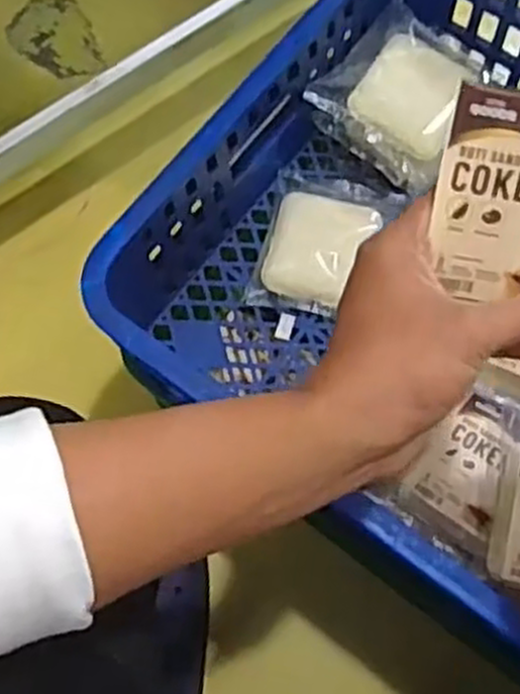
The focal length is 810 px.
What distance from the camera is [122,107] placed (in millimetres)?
841

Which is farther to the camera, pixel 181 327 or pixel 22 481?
pixel 181 327

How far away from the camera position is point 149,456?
1.009 ft

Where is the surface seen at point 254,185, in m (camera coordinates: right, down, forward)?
(-0.004, -0.139, 0.692)

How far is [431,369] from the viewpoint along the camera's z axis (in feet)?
0.997

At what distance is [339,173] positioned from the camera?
709 mm

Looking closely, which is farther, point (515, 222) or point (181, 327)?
point (181, 327)

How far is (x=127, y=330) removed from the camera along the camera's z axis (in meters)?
0.541

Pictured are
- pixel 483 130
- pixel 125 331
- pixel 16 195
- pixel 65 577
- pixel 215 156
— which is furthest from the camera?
pixel 16 195

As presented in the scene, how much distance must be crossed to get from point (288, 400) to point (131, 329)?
25.3cm

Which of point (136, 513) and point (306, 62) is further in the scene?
point (306, 62)

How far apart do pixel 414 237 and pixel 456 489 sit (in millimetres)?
257

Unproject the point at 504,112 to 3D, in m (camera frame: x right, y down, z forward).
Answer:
(0.101, -0.097, 0.330)

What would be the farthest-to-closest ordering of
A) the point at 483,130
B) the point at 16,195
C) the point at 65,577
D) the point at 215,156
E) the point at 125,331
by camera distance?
the point at 16,195 → the point at 215,156 → the point at 125,331 → the point at 483,130 → the point at 65,577

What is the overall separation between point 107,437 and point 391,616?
21.14 inches

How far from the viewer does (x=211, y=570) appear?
752 millimetres

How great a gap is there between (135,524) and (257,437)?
5.5cm

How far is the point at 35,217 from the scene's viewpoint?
2.819 ft

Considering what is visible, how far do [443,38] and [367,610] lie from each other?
52.9 cm

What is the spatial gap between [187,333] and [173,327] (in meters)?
0.013

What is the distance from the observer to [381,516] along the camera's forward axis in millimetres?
503

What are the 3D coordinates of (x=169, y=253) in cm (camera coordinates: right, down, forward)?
(-7.1, -7.5, 64.2)

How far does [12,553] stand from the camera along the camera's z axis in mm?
294
